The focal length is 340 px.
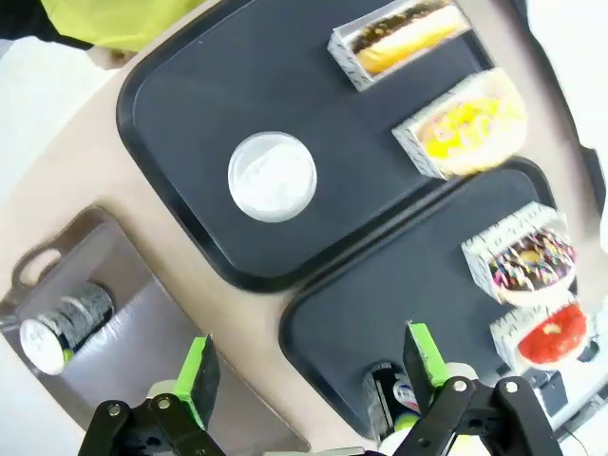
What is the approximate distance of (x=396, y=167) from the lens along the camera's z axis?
31.1 cm

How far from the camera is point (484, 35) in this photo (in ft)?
0.898

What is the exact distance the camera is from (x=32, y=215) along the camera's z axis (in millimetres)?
305

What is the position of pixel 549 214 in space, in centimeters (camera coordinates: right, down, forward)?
(24.4, -3.2, 29.1)

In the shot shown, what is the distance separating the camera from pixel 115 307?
337mm

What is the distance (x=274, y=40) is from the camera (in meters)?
0.271

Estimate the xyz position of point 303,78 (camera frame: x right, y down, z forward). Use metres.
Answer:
(-0.006, -0.150, 0.283)

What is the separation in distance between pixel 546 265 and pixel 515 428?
241mm

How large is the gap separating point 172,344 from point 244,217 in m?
0.169

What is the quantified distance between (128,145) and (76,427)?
1.465 feet

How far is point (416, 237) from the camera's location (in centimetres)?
33.3

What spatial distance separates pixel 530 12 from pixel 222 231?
1.216 feet

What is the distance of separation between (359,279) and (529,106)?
0.876 feet

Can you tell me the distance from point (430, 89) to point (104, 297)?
1.279 feet

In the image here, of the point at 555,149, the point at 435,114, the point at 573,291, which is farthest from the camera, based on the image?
the point at 573,291

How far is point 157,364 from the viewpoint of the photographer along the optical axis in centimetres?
36.0

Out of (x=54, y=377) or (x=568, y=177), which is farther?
(x=54, y=377)

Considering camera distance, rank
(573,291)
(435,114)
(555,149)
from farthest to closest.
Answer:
(573,291)
(555,149)
(435,114)

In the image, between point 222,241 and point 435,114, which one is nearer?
point 435,114

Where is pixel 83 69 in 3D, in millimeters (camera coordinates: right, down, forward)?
(-829, -641, 942)

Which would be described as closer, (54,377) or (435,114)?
(435,114)

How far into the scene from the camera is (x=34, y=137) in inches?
38.90

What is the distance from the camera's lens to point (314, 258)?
0.333 m
